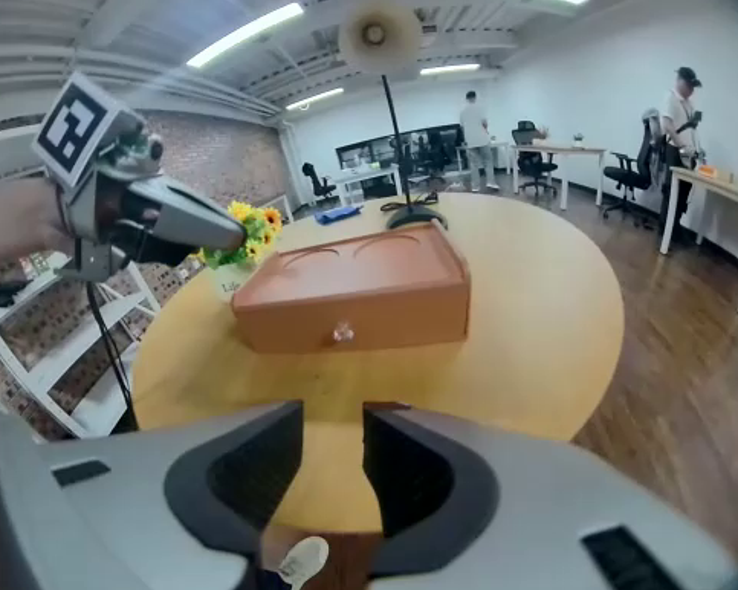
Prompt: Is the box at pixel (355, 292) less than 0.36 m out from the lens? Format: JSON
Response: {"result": true}

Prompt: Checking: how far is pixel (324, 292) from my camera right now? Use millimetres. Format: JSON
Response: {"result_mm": 209}

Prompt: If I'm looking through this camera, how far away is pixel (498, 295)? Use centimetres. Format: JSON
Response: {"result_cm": 26.1}

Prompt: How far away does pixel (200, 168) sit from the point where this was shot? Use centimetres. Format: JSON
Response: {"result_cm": 221.8}

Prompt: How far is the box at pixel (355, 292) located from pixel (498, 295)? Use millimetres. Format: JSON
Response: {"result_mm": 176}

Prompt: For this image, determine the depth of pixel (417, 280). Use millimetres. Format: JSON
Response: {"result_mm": 196}

